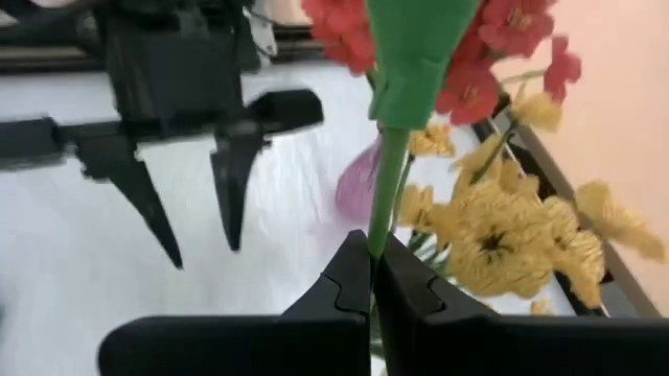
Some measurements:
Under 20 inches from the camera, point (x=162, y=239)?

Yes

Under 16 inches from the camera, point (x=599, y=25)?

No

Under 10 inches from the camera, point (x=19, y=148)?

Yes

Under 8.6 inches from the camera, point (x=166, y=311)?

No

